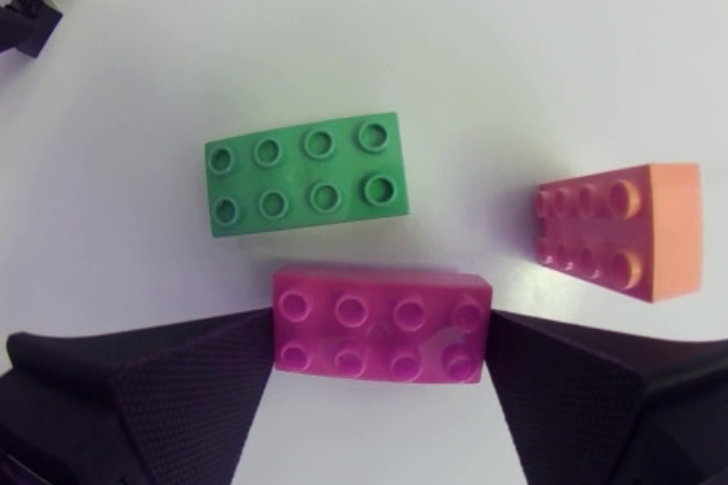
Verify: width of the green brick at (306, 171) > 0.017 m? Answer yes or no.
yes

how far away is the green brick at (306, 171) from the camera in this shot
10.7 cm

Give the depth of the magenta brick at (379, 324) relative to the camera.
10.3 cm

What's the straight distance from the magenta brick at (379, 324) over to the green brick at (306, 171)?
5.0 cm

